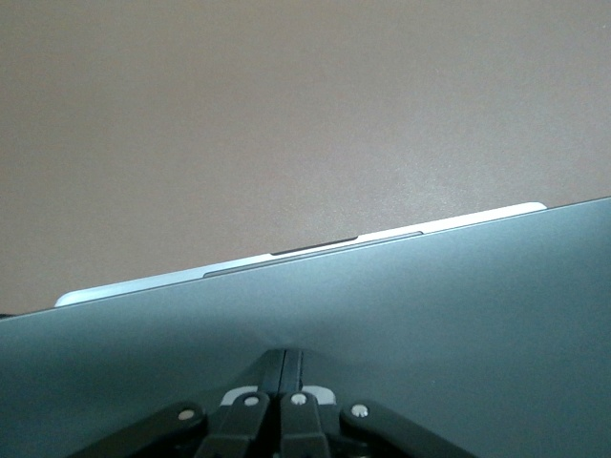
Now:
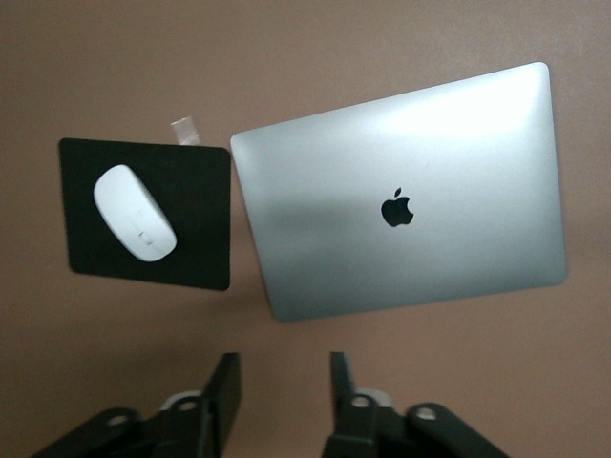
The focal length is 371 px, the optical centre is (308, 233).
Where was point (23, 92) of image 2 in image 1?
out of view
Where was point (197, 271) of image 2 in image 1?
out of view
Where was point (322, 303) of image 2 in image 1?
out of view
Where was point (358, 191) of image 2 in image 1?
hidden
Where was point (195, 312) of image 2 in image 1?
out of view
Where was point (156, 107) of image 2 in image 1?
out of view
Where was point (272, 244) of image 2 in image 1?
out of view
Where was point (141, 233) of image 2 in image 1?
out of view
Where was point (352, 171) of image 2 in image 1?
hidden
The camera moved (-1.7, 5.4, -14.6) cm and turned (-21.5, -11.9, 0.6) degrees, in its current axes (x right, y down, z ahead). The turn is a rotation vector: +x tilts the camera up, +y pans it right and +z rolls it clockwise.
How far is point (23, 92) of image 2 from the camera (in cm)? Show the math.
Same point in image 1: out of view, so can't triangulate
Depth ~ 41.1 cm
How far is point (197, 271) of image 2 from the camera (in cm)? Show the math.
Same point in image 1: out of view, so can't triangulate
Depth ~ 42.5 cm
